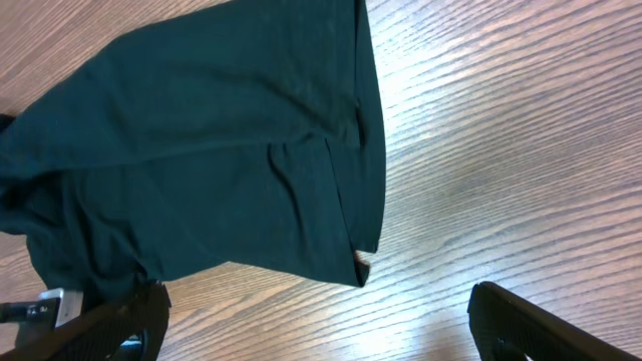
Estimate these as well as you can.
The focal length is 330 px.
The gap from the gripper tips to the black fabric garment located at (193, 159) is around twelve inches.
